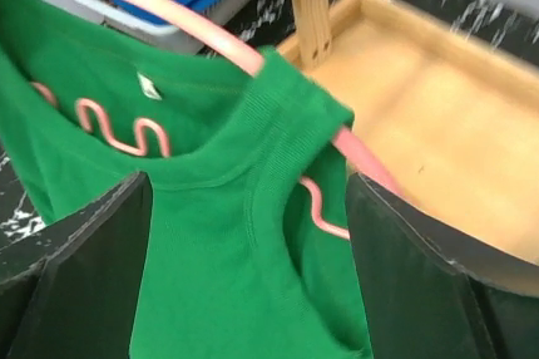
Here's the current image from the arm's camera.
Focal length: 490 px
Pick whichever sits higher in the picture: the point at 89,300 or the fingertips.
the fingertips
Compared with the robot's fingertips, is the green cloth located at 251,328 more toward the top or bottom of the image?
bottom
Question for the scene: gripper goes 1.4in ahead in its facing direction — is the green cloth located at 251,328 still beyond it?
no
